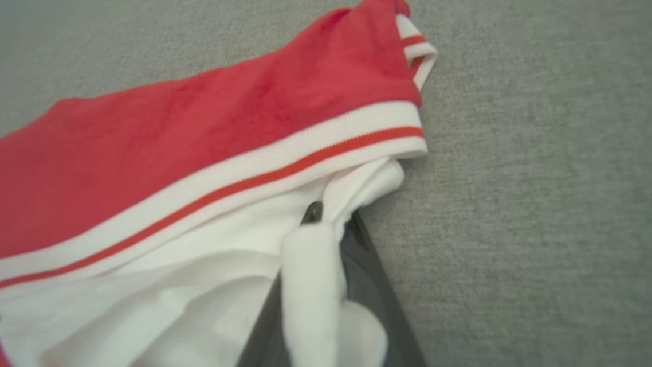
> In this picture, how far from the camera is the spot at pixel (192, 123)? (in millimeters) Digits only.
116
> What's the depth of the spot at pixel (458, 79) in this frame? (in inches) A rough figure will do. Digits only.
4
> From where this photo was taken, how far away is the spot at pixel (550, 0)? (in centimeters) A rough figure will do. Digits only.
11
